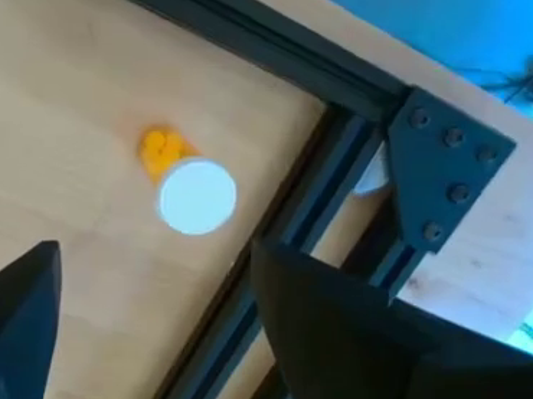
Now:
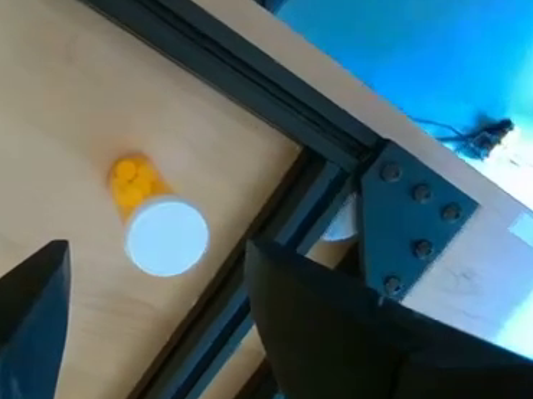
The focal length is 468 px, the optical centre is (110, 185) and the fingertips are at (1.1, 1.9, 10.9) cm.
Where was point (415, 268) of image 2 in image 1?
[453, 213]
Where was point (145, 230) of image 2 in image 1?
[174, 192]
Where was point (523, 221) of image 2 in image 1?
out of view
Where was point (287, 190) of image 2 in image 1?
[315, 146]
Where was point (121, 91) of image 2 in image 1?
[144, 66]
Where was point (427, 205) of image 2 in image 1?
[460, 147]
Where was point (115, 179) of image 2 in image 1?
[146, 150]
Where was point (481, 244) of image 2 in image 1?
[523, 182]
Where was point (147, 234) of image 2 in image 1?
[177, 195]
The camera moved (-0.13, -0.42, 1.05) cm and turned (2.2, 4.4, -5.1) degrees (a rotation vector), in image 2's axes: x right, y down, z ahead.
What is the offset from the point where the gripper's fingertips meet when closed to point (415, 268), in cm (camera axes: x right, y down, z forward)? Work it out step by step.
Same point in image 1: (453, 213)
Lens distortion: small
Without the rotation = (453, 213) rotated by (-2.2, -4.4, 5.1) degrees = (398, 257)
Disparity in x = 398 - 415 = -17 px
Pixels from centre = 398 - 110 = 288 px
Depth = (focal length * move right - pixels from centre * move ahead) / disparity = (468 * (-0.13) - 288 * 1.05) / (-17) = (-60.84 - 302.4) / (-17) = -363.24 / (-17) = 21.4 cm
Right of the camera ≈ 14.1 cm
Down from the camera ≈ 3.8 cm
From the fingertips = (right, down, depth) - fingertips = (14.1, 3.8, 21.4) - (1.1, 1.9, 10.9) = (13.0, 1.9, 10.5) cm
Between the fingers? no
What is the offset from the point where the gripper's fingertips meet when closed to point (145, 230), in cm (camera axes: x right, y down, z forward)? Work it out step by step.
Same point in image 1: (174, 192)
Lens distortion: small
Without the rotation = (174, 192) rotated by (-2.2, -4.4, 5.1) degrees = (136, 214)
Disparity in y = 214 - 230 = -16 px
Pixels from centre = 214 - 185 = 29 px
Depth = (focal length * move down - pixels from centre * move ahead) / disparity = (468 * (-0.42) - 29 * 1.05) / (-16) = (-196.56 - 30.45) / (-16) = -227.01 / (-16) = 14.2 cm
Right of the camera = (x - centre x) * depth / focal length = (145 - 110) * 14.2 / 468 = 1.1 cm
Down from the camera = (y - centre y) * depth / focal length = (230 - 185) * 14.2 / 468 = 1.4 cm
From the fingertips = (right, down, depth) - fingertips = (1.1, 1.4, 14.2) - (1.1, 1.9, 10.9) = (0.0, -0.5, 3.3) cm
Between the fingers? no
